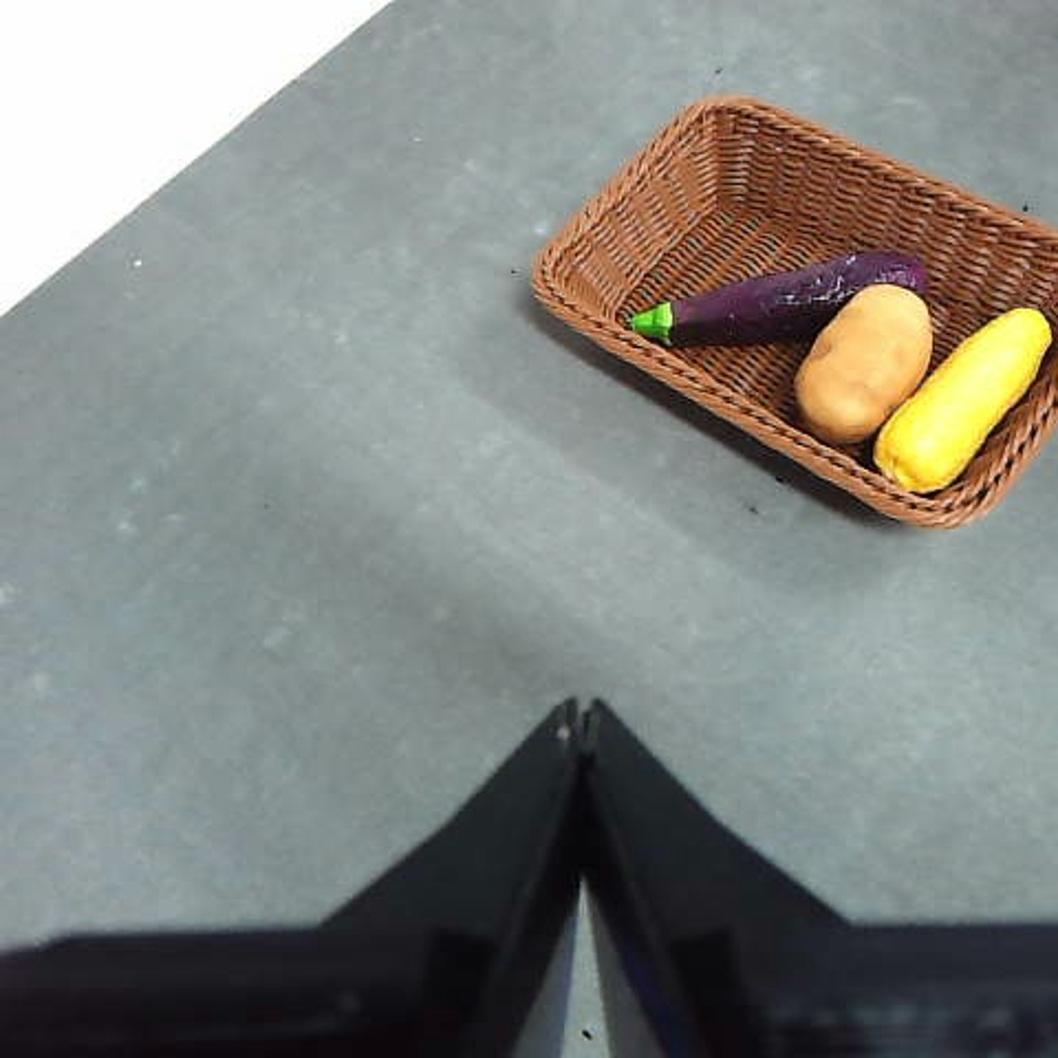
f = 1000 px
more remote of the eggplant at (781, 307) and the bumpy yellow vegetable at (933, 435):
the eggplant
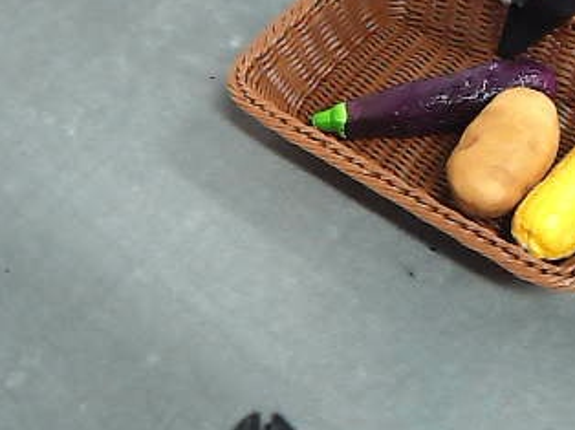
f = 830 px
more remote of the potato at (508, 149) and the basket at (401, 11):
the basket
